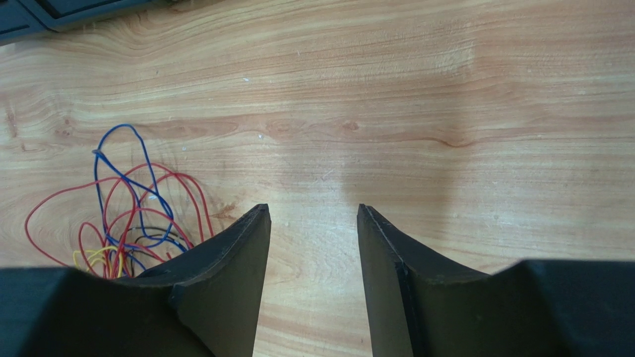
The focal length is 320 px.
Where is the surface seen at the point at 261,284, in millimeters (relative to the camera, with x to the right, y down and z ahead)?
(-21, 43, 127)

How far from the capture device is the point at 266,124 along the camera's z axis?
0.216 metres

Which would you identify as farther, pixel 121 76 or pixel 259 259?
pixel 121 76

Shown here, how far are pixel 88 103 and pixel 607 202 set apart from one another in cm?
37.6

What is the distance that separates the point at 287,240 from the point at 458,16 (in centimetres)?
16.6

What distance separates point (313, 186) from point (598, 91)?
15.2 centimetres

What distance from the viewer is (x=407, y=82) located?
0.179 m

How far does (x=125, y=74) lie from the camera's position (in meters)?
0.264

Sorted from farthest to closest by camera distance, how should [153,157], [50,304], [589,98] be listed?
[153,157] → [589,98] → [50,304]

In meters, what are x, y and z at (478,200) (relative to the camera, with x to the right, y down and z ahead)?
(0.088, 0.012, 0.170)

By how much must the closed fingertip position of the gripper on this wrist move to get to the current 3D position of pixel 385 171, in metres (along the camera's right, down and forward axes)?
(0.043, -0.020, 0.038)

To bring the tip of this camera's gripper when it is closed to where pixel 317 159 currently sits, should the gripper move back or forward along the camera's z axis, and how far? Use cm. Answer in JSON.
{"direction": "forward", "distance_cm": 5.4}

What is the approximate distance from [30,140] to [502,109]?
420 millimetres

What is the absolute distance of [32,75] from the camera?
1.029ft

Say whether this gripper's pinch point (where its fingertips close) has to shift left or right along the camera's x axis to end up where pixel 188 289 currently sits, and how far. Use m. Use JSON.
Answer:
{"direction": "left", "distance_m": 0.022}

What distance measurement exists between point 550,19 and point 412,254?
14.5 centimetres

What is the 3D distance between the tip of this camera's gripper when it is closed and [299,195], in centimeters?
6.2

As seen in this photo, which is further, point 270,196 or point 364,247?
point 270,196

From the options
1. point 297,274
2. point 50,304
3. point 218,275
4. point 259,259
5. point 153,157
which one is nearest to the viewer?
point 50,304

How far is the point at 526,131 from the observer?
15.9 cm

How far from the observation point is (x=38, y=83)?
1.020 ft

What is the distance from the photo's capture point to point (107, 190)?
0.284 metres

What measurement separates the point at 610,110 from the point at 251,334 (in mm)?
183

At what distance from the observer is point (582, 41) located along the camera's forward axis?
0.148m

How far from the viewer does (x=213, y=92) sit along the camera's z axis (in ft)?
0.758

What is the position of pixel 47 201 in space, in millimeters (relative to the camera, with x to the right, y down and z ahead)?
(-269, 24, 321)

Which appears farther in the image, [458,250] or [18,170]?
[18,170]
